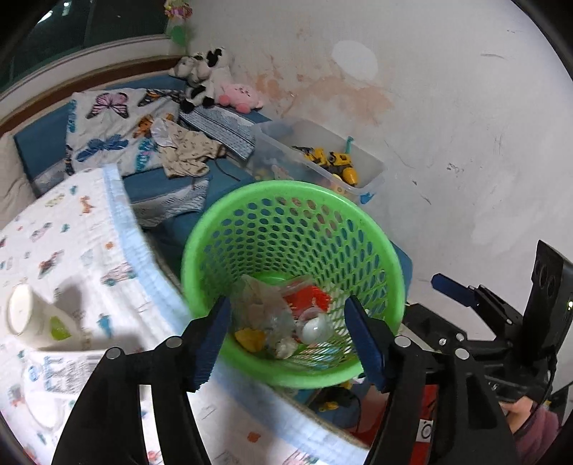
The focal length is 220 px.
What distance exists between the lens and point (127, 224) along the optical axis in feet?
0.831

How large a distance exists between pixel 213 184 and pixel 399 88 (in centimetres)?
78.1

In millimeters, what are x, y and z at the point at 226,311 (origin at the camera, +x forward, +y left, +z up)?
(106, 30, -35)

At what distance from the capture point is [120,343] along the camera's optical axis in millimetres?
163

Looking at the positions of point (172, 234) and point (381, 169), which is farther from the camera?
point (381, 169)

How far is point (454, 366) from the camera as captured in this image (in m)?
0.056

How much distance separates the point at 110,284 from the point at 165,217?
50.7 centimetres

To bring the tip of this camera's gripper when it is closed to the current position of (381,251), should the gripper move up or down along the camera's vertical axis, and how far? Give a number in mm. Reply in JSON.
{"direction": "up", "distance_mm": 22}

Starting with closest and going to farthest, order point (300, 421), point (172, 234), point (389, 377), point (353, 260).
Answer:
point (389, 377) < point (300, 421) < point (353, 260) < point (172, 234)

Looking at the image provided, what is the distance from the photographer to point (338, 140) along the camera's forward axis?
792mm

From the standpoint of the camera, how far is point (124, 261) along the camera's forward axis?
0.723 ft

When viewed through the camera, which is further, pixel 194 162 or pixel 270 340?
pixel 194 162

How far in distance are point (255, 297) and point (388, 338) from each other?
0.313 metres

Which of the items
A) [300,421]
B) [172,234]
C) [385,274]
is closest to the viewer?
[300,421]

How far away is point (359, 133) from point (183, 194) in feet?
2.282

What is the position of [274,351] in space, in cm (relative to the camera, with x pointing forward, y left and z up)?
(36.0, 2.1, -19.3)

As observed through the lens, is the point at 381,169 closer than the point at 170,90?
Yes

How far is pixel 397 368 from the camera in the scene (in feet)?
0.204

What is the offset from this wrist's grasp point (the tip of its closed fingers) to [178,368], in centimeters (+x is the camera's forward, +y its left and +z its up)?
(-7.1, 3.6, -0.8)

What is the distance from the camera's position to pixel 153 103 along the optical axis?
74.2cm

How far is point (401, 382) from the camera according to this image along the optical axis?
0.171ft

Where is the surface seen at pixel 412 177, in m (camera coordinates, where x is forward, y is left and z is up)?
(0.693, -0.469, 0.245)

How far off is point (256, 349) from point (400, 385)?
1.074ft

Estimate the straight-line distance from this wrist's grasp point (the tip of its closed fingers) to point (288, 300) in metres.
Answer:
0.239

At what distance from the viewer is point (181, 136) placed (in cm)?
82.8

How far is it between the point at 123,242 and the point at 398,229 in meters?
0.908

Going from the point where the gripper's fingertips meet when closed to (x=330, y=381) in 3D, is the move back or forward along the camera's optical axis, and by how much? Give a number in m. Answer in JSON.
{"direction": "forward", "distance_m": 0.049}
